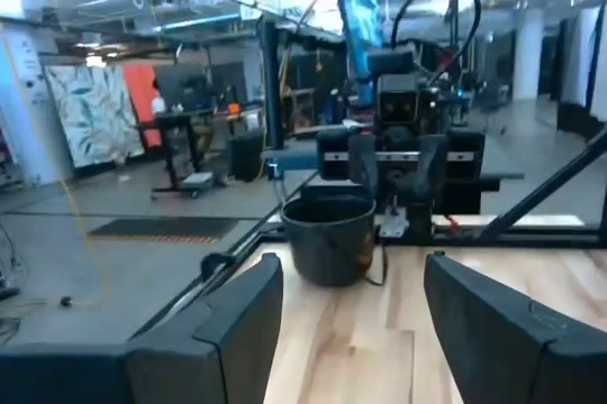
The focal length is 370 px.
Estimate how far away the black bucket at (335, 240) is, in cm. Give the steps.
Physical span ≈ 14.8 cm
Edge pixels: (289, 241), (373, 241)
Span in pixels = 373 - 289 = 84 px
Depth = focal length * physical span / span in pixels = 370 * 14.8 / 84 = 65.2 cm
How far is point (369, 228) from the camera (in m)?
0.626
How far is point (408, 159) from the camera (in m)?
0.415
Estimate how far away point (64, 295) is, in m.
2.403
